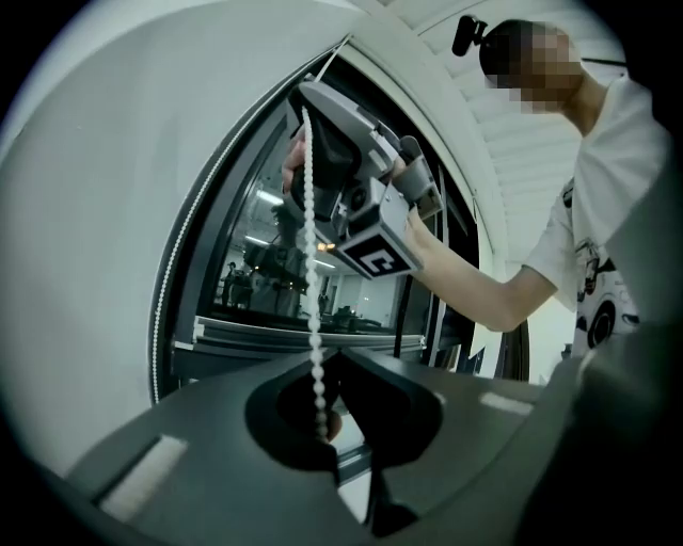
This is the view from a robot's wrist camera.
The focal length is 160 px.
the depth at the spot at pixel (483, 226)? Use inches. about 60.3 in
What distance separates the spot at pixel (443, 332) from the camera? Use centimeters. about 119.0 cm
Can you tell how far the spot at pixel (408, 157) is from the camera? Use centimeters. about 13.8 cm
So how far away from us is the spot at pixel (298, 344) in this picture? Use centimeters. about 30.8 cm
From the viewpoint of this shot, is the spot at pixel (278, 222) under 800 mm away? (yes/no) yes
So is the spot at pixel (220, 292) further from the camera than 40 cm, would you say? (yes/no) no
